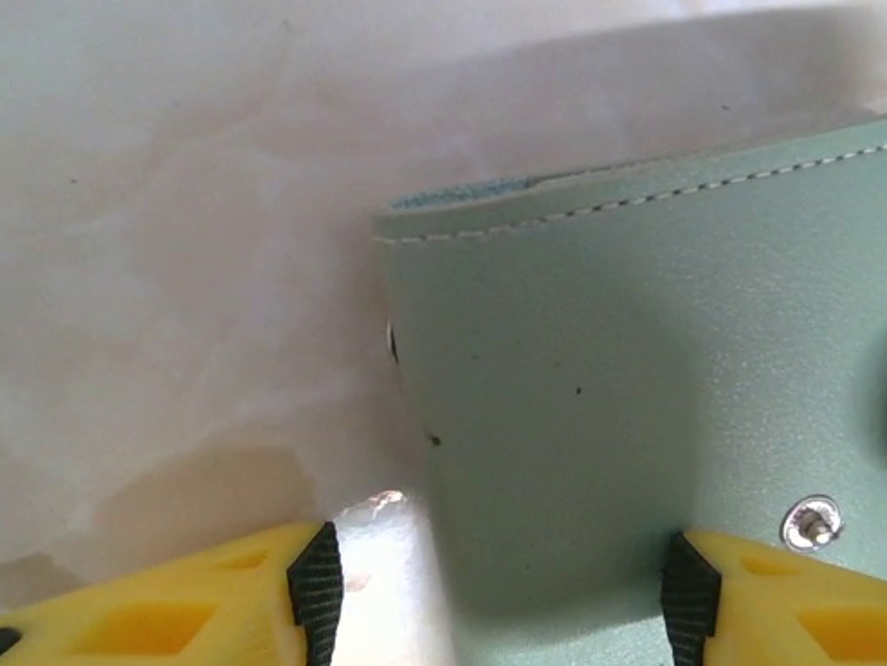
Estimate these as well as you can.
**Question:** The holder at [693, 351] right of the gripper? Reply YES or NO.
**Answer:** YES

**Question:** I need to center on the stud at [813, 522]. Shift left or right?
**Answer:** Right for the stud at [813, 522].

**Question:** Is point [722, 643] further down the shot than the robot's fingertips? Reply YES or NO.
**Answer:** YES.

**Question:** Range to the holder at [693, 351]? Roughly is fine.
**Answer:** That's 0.09 meters.

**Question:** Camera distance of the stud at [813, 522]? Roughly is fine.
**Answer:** It's 0.10 meters away.

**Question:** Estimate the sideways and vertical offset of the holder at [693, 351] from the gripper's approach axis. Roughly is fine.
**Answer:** You'd move 0.02 meters to the right and 0.03 meters up.

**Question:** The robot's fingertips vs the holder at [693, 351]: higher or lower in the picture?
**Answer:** The robot's fingertips are lower in the picture.

